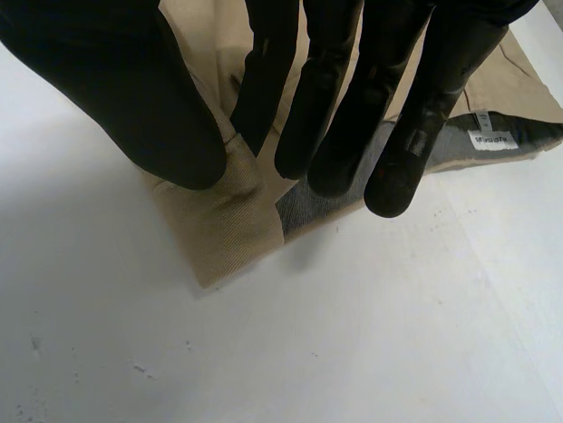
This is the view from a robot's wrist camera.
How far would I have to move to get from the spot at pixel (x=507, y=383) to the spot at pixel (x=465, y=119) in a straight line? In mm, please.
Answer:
189 millimetres.
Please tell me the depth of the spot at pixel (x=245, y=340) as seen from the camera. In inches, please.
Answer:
5.3 inches.
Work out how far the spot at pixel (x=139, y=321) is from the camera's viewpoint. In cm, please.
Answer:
11.9 centimetres.
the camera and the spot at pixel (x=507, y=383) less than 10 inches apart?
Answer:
Yes.
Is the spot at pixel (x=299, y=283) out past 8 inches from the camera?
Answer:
No.
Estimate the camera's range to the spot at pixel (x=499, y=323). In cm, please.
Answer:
21.4 centimetres.
